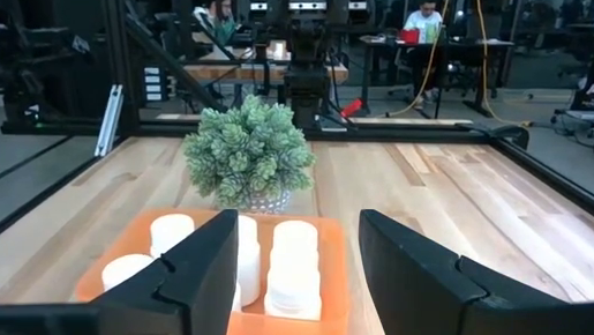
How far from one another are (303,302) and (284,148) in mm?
200

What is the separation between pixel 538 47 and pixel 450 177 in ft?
13.46

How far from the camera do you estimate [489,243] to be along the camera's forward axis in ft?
1.44

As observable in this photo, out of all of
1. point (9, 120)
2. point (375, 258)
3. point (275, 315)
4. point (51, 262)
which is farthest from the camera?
point (9, 120)

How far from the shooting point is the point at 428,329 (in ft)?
0.24

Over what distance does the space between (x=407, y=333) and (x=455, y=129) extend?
796 mm

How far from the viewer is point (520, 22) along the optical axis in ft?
12.68

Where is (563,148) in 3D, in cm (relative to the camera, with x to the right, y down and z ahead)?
(230.3, -16.5, 339.9)

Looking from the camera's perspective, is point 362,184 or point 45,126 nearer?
point 362,184

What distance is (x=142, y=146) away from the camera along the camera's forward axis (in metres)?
0.71

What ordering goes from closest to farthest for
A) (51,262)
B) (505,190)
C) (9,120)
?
(51,262), (505,190), (9,120)

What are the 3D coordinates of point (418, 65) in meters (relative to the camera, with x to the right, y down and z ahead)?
(1.106, -0.938, 3.531)

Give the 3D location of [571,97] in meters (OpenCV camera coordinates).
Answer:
(2.994, -0.763, 4.292)

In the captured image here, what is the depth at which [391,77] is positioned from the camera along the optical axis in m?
3.85

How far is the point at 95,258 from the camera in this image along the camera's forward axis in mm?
379

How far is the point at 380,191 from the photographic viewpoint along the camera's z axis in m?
0.56

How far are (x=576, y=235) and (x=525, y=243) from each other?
0.235ft

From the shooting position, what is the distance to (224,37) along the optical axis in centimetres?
209.6

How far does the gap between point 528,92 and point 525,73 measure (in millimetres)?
344

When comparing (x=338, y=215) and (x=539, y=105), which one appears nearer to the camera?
(x=338, y=215)

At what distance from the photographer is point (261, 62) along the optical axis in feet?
5.69

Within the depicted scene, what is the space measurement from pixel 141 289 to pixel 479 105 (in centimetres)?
414.8
